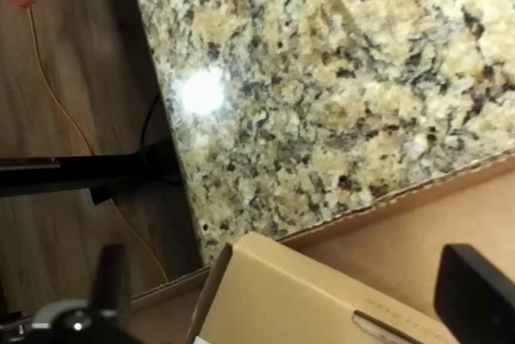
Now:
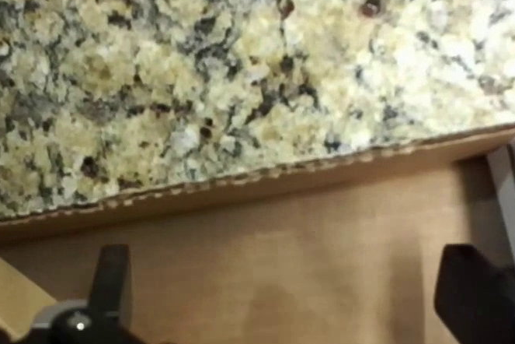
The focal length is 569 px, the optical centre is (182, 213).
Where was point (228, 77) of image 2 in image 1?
[441, 93]
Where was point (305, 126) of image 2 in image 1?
[514, 114]
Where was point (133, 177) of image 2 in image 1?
[380, 182]
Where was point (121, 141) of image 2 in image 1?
[365, 158]
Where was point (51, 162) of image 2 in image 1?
[314, 185]
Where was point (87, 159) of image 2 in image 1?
[341, 178]
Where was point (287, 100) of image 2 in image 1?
[494, 98]
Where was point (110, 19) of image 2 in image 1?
[338, 74]
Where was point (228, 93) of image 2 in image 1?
[444, 105]
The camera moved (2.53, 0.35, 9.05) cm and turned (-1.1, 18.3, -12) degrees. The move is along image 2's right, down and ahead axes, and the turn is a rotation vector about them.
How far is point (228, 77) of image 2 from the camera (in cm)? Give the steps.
In image 1: (441, 93)
Lens distortion: small
Corrected for the turn = (441, 93) rotated by (1.1, -18.3, 12) degrees = (263, 127)
Shift in y = 127 − 77 = 50 px
Pixels from centre = 127 − 213 = -86 px
Depth = (focal length × move down − pixels from centre × move ahead) ÷ shift = (569 × 0.35 − (-86) × 9.05) ÷ 50 = (199.15 − (-778.3)) ÷ 50 = 977.45 ÷ 50 = 19.5 cm
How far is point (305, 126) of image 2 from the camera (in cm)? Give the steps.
In image 1: (514, 114)
Lens distortion: small
Corrected for the turn = (514, 114) rotated by (1.1, -18.3, 12) degrees = (316, 161)
Shift in y = 161 − 126 = 35 px
Pixels from centre = 161 − 213 = -52 px
Depth = (focal length × move down − pixels from centre × move ahead) ÷ shift = (569 × 0.35 − (-52) × 9.05) ÷ 35 = (199.15 − (-470.6)) ÷ 35 = 669.75 ÷ 35 = 19.1 cm
